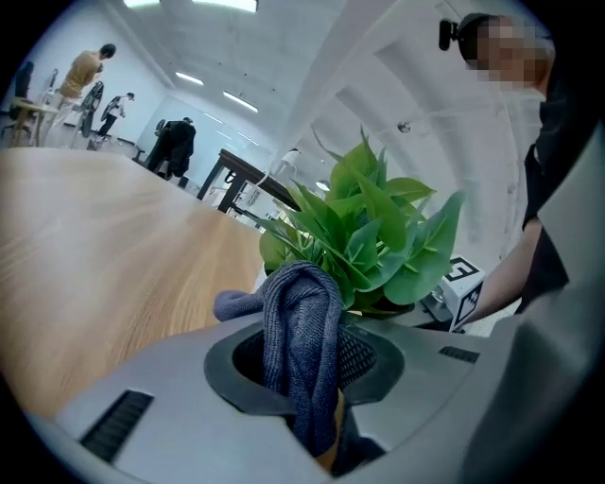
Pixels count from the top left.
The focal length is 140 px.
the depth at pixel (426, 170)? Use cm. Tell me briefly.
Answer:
Relative to the camera, pixel (426, 170) sits at a depth of 254 cm.
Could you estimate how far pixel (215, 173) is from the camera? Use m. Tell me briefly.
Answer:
Measured from the camera, pixel (215, 173) is 0.69 m away.
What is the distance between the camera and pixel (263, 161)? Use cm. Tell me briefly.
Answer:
The estimated depth of pixel (263, 161) from the camera is 457 cm.
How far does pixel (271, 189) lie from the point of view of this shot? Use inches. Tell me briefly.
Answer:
In camera coordinates, pixel (271, 189) has a depth of 31 in.
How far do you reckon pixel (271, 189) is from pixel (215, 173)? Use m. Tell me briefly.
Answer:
As the crow flies, pixel (271, 189) to pixel (215, 173) is 0.34 m.
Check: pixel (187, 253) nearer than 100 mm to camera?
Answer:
no
